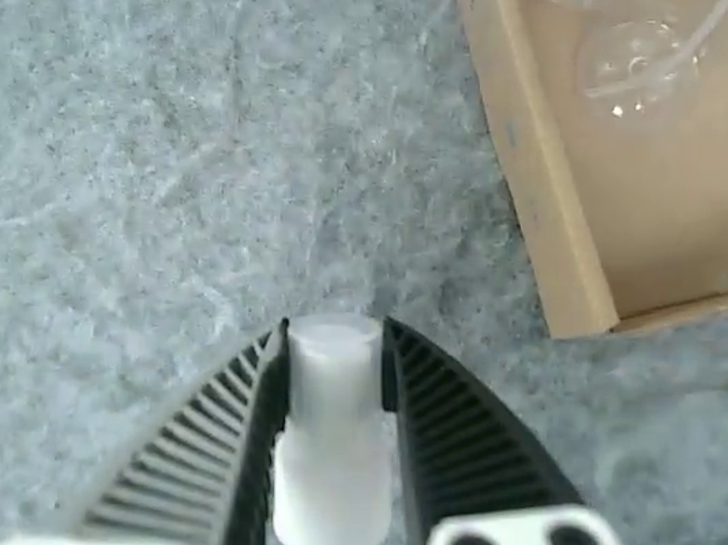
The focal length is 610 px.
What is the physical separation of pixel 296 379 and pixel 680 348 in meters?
0.120

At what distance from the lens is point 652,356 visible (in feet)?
0.598

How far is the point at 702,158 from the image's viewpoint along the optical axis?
7.62 inches

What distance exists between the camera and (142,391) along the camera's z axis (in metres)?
0.200

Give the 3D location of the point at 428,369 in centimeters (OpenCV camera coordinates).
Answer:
(1.2, 1.9, 11.7)

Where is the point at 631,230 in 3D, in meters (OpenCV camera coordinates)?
(0.084, -0.013, 0.193)

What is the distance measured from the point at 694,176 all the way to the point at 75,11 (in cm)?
22.0

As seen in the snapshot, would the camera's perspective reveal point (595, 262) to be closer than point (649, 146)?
Yes

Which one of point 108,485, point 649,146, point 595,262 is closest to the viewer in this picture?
point 108,485

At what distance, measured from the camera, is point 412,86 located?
20.4cm

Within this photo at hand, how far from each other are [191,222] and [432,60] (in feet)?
0.318

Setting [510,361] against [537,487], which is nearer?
[537,487]

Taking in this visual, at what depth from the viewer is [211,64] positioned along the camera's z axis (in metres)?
0.214

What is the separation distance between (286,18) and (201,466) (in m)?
0.169

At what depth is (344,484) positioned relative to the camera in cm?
13.3

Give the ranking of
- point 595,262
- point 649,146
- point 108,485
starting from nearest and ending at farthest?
point 108,485
point 595,262
point 649,146

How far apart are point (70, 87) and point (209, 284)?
0.292ft

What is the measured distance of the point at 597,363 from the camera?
184 millimetres

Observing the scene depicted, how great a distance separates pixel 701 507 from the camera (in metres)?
0.175

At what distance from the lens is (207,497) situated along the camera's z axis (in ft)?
0.280

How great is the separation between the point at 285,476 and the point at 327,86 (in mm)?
130

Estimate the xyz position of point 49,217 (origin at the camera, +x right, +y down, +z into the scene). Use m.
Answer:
(-0.108, -0.019, 0.213)
